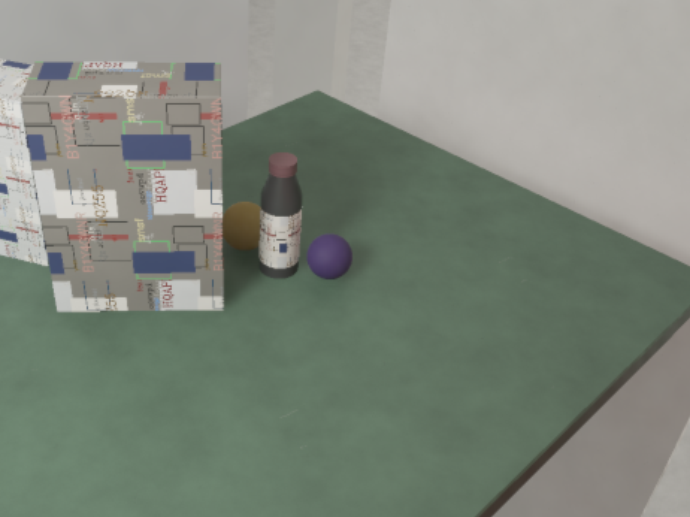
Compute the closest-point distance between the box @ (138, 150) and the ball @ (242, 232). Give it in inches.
0.9 inches
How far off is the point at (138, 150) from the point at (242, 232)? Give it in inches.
8.1 inches
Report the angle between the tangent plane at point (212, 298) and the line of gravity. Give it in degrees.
0°
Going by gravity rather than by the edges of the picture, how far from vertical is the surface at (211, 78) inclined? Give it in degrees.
90°
